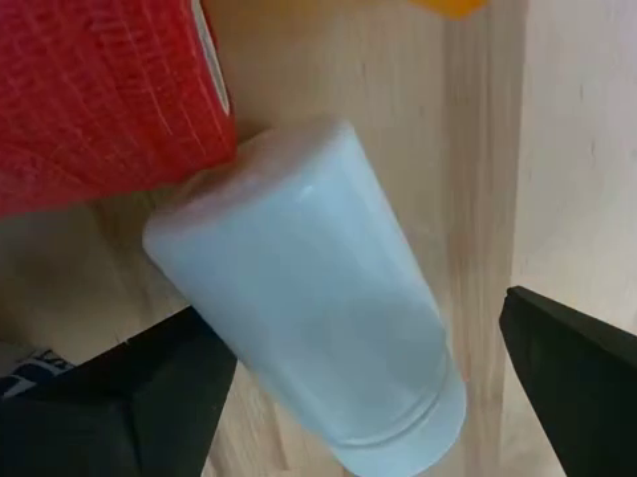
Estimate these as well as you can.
Compare the white bottle seen at (x=319, y=292) with the spot at (x=506, y=449): which one is closer to the camera? Answer in a sentence.
Answer:
The white bottle seen at (x=319, y=292) is closest.
distance camera the spot at (x=308, y=180)
Tell me briefly.
Answer:
Approximately 6.7 cm.
From the camera, how far is the spot at (x=157, y=163)? Tell me briefly.
Answer:
Maybe 6.8 cm.
Length of the straight line joining the white bottle seen at (x=319, y=292) and the spot at (x=323, y=341)? Tell me briefly.
Answer:
Somewhere around 1.1 cm.
How far off is the spot at (x=323, y=341) from whoever took this picture? Tell me briefly.
Answer:
About 8.0 cm.
Say whether the spot at (x=227, y=86) is located less than 6 cm from the camera that shot this.
Answer:
no
Could you check if the spot at (x=431, y=395) is closer to the camera than 4 cm?
Answer:
no
